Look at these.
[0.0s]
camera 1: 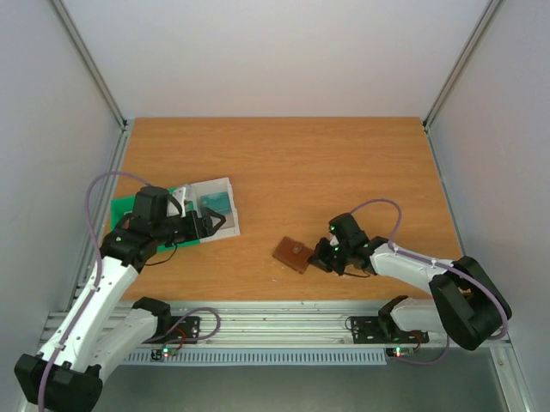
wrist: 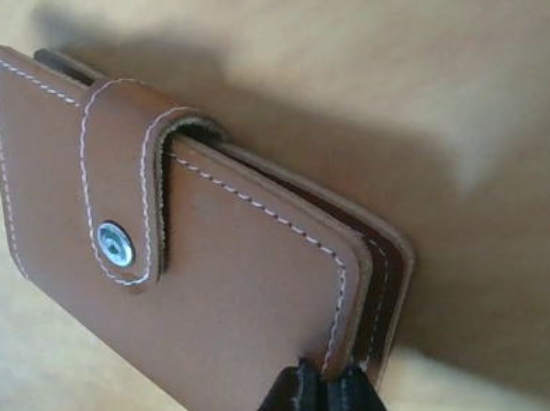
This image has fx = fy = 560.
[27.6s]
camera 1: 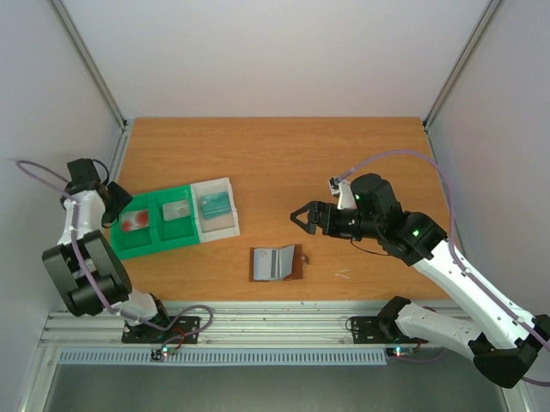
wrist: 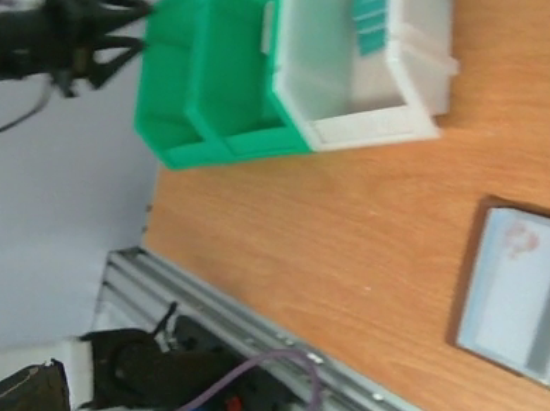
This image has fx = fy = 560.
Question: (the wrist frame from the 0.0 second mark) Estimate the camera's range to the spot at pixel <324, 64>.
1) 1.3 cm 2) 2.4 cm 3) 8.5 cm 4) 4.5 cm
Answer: 3

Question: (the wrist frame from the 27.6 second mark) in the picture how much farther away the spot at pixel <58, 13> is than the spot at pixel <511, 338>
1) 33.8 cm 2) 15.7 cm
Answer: 2

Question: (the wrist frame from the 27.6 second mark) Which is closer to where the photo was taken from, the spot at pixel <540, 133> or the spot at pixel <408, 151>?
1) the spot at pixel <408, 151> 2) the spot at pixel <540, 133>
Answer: 2

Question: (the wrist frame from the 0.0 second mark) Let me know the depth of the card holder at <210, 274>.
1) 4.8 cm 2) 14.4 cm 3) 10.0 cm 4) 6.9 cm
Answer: 3

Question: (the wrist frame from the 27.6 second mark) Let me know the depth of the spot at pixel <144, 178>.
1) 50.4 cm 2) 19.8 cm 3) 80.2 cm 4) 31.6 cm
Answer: 3

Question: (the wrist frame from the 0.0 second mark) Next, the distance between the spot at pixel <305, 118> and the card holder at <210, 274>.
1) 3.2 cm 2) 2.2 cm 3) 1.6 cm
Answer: 1

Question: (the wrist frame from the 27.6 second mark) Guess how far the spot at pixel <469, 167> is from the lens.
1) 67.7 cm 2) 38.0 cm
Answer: 2

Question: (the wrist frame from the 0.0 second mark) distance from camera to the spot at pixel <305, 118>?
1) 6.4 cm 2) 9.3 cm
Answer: 2

